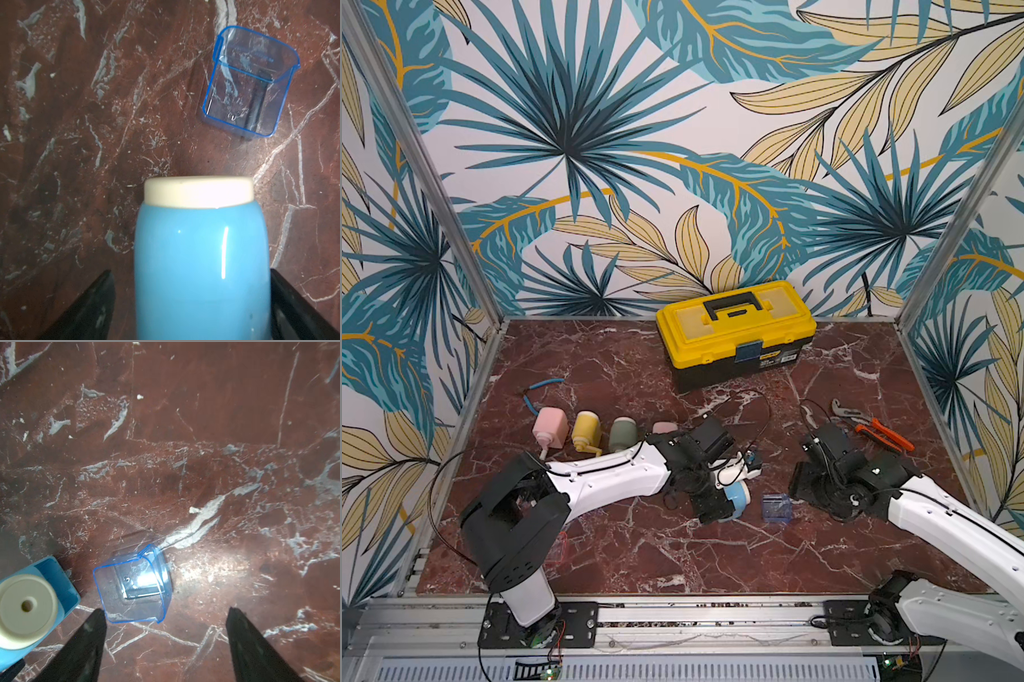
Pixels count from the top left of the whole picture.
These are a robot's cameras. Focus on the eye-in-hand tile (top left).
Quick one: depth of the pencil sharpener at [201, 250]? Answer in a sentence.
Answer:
The depth of the pencil sharpener at [201, 250] is 6.2 cm.
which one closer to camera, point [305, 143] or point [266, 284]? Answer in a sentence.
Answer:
Of point [305, 143] and point [266, 284], the camera is closer to point [266, 284].
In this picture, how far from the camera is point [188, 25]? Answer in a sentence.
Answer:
Measured from the camera, point [188, 25] is 14.8 cm away.
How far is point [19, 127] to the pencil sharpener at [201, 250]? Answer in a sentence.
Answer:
Taking depth into account, point [19, 127] and the pencil sharpener at [201, 250] are 15.8 cm apart.
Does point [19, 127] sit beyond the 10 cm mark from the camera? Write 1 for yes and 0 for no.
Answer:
1
